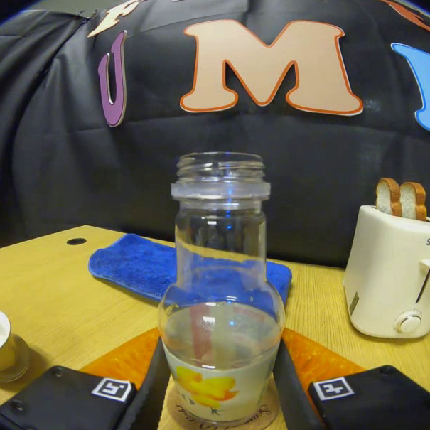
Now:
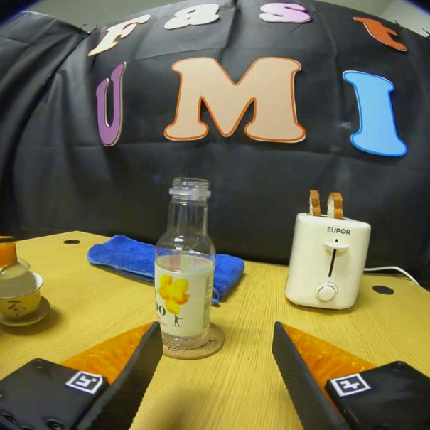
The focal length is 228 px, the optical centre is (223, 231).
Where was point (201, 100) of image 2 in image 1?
[226, 64]
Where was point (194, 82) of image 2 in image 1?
[214, 45]
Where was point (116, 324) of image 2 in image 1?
hidden
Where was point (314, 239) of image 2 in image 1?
[405, 252]
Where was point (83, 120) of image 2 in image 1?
[85, 101]
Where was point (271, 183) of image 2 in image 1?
[323, 166]
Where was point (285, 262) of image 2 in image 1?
[336, 265]
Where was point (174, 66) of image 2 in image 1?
[187, 30]
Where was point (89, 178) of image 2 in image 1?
[95, 164]
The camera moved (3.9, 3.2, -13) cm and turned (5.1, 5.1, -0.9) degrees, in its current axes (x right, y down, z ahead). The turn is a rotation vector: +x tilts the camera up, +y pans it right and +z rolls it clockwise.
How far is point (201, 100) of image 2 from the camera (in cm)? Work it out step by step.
Same point in image 1: (226, 64)
Lens distortion: too large to triangulate
Depth by eye ≈ 54.5 cm
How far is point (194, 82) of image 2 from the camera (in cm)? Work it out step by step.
Same point in image 1: (214, 45)
Lens distortion: too large to triangulate
Depth by eye ≈ 53.6 cm
